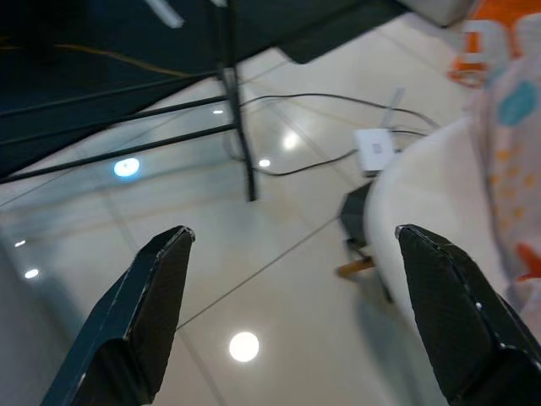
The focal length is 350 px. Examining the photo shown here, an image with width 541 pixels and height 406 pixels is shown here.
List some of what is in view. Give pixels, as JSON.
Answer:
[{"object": "glossy white tiled floor", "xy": [210, 279]}]

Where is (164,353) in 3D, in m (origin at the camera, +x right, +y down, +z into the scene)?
(-0.027, 0.037, 0.084)

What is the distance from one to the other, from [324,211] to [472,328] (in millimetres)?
910

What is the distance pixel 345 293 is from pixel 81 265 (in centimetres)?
68.4

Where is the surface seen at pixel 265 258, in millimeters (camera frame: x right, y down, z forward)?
(-22, 151, 920)

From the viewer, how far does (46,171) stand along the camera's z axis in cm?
100.0

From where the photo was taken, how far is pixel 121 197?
98.1 cm

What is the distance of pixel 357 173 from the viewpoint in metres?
1.035

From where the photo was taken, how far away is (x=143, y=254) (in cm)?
8.8

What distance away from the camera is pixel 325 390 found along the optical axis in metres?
0.784

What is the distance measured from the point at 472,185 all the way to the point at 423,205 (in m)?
0.085

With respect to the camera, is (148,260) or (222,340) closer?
(148,260)

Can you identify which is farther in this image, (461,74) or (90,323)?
(461,74)

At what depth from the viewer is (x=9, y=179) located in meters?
0.968

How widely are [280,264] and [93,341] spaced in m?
0.863

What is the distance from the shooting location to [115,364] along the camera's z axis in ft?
0.218

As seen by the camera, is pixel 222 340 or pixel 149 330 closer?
pixel 149 330

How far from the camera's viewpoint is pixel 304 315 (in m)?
0.857
